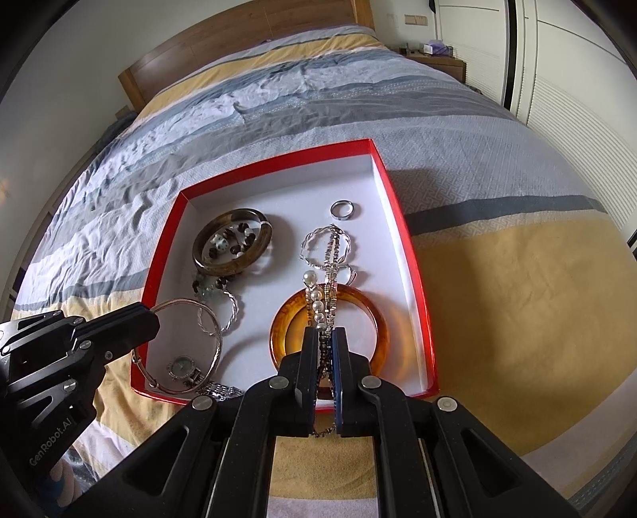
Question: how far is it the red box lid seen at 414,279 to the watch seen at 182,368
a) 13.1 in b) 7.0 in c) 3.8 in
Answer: b

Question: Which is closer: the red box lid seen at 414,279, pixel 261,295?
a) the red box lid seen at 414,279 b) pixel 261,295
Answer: a

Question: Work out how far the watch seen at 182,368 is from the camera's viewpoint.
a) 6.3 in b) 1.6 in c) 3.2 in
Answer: a

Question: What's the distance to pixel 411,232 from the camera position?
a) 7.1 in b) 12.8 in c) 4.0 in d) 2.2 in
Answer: a

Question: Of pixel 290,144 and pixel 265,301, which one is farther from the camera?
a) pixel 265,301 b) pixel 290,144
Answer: b

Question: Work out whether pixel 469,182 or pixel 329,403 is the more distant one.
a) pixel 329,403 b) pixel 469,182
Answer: b

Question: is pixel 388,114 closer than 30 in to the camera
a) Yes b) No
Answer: a

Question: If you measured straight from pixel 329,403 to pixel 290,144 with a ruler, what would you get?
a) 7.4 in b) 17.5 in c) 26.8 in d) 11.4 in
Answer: d

